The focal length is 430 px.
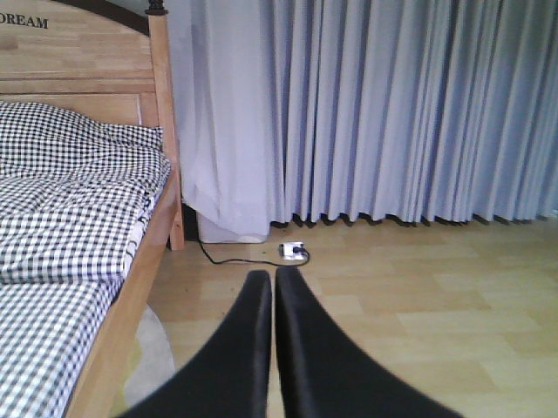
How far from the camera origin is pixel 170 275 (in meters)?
1.738

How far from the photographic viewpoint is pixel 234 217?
1986 mm

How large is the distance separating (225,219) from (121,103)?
2.225ft

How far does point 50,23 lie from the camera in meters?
1.635

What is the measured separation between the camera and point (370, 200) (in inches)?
89.16

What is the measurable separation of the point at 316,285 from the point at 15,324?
119.1 cm

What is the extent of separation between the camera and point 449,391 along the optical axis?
4.184 feet

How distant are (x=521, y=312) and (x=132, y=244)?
4.723ft

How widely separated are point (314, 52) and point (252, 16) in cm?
32.0

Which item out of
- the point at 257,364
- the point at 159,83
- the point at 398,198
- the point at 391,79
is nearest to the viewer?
the point at 257,364

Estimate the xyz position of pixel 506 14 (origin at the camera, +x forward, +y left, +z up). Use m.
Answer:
(1.932, -1.056, 0.783)

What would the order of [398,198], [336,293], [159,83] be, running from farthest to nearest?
1. [398,198]
2. [336,293]
3. [159,83]

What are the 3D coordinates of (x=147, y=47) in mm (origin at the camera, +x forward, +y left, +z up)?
(1551, 434, 511)

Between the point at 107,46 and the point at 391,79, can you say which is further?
the point at 391,79

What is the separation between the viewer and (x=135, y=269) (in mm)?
1118

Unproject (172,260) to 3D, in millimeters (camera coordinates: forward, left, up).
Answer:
(1844, 413, -304)

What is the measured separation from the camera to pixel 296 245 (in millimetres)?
2001

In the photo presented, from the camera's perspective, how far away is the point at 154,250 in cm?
139.1

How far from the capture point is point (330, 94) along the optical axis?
79.48 inches

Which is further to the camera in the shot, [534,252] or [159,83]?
[534,252]

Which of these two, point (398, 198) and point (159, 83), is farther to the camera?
point (398, 198)

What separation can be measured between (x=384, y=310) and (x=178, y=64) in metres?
1.230

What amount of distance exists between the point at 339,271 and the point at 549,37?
56.78 inches
